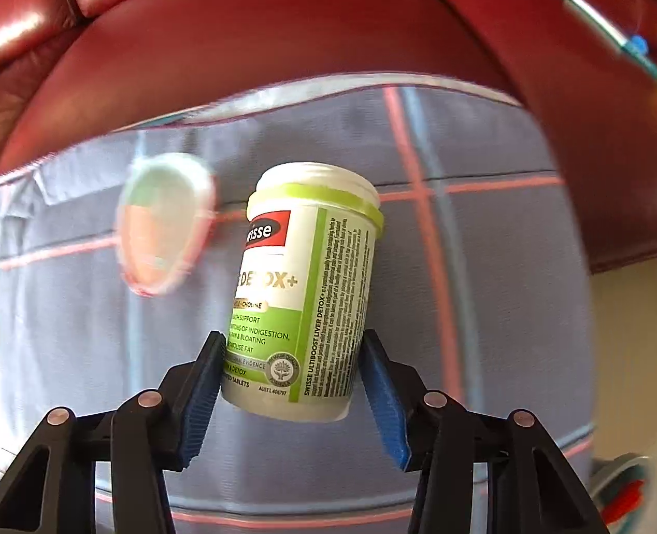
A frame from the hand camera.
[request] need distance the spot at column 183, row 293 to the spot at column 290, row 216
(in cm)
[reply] Roughly 7.9 centimeters
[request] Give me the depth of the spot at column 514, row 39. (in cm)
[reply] Roughly 29.7 centimeters
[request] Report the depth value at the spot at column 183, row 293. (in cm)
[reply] Roughly 14.9 centimeters
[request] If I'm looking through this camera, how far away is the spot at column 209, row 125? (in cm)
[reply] Roughly 16.9 centimeters
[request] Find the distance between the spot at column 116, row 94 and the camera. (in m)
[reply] Roughly 0.246 meters
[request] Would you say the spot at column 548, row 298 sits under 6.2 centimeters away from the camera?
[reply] Nope
